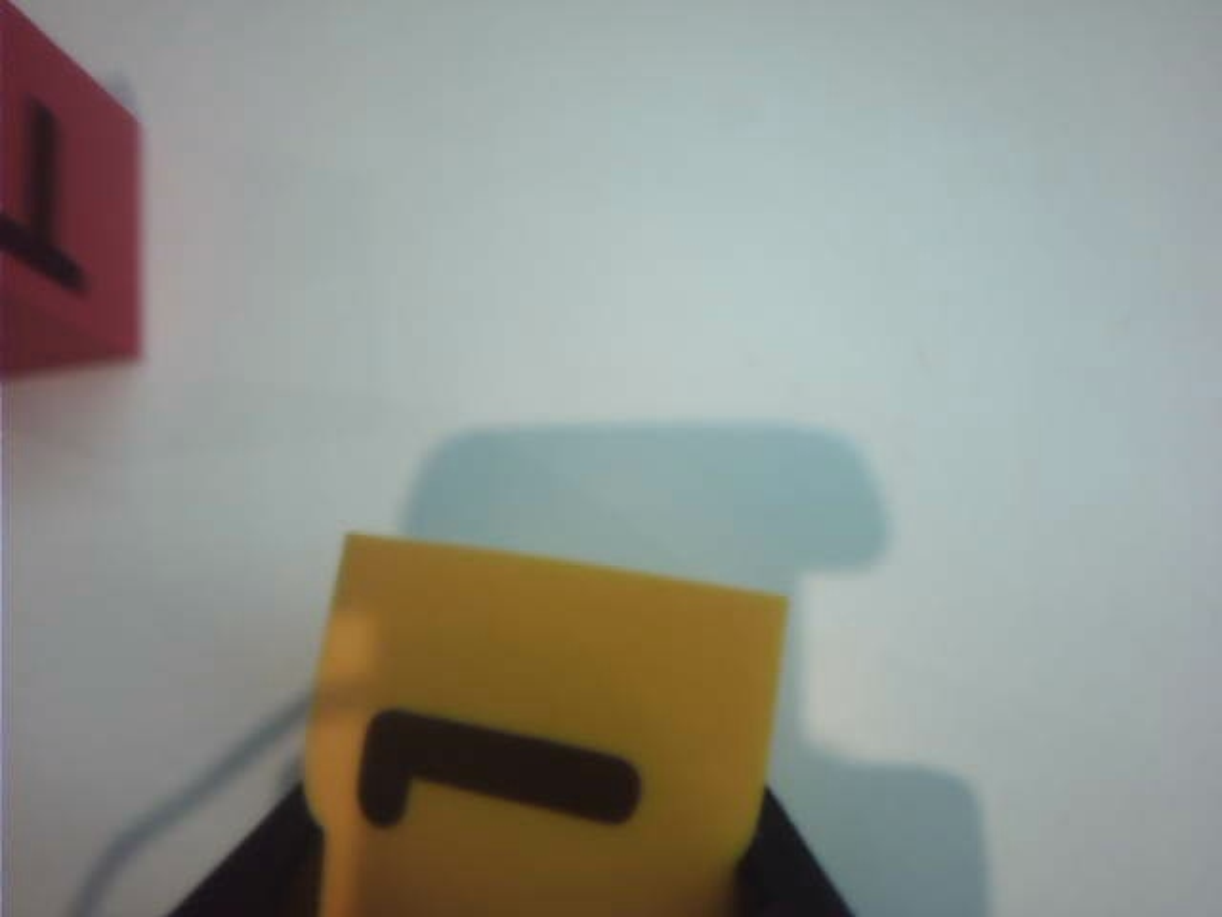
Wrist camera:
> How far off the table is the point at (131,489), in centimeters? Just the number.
0.0
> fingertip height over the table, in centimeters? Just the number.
5.4
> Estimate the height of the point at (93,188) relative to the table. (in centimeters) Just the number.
1.8
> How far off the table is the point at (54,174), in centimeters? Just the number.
2.7
